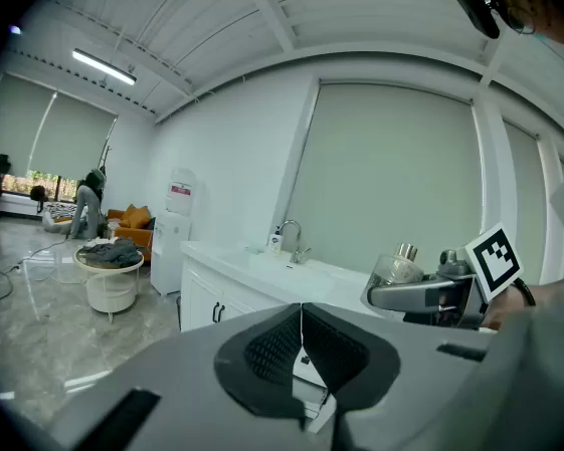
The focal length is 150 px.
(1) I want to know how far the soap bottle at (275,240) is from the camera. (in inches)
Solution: 39.5 inches.
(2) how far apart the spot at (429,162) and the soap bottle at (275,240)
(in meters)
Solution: 1.302 meters.
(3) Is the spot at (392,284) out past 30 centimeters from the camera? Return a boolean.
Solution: False
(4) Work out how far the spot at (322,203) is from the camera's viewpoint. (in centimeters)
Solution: 113.1 centimeters.
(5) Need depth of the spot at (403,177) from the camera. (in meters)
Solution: 0.884 meters.
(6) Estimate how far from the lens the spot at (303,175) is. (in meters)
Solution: 1.229 meters.
